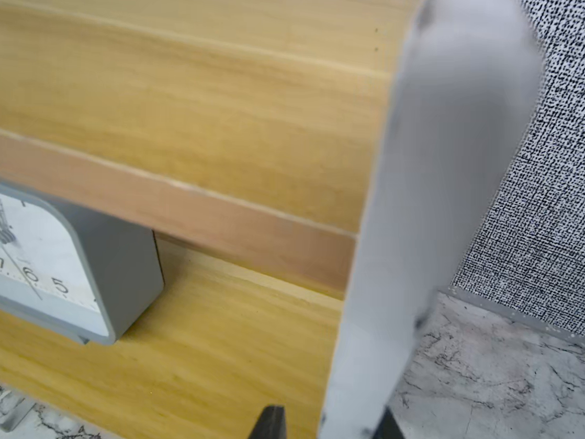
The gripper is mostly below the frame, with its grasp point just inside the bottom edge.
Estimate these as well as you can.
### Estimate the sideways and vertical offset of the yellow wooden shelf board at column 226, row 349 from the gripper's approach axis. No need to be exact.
Left 6 centimeters; down 7 centimeters.

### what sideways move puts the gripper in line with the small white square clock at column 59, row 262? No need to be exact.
Left 14 centimeters.

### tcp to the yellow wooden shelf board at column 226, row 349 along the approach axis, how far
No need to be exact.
10 centimeters.

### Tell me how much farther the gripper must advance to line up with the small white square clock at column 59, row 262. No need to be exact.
9 centimeters.

